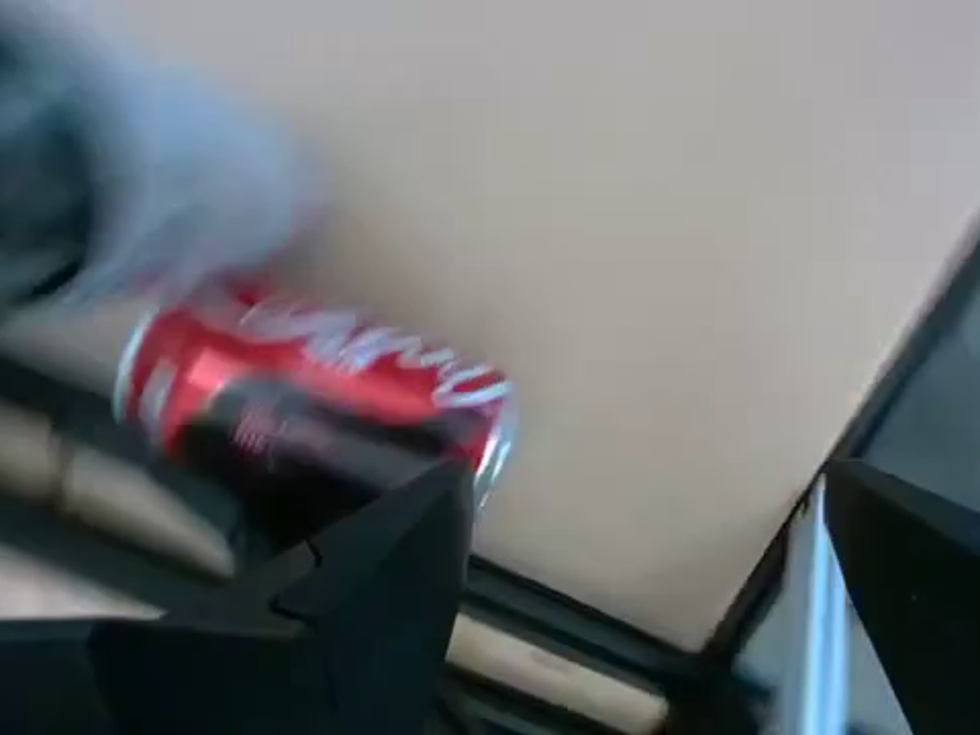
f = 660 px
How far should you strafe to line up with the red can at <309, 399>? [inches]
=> 4 in to the left
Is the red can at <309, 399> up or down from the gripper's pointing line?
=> down
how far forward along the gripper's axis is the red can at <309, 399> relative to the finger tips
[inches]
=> 4 in
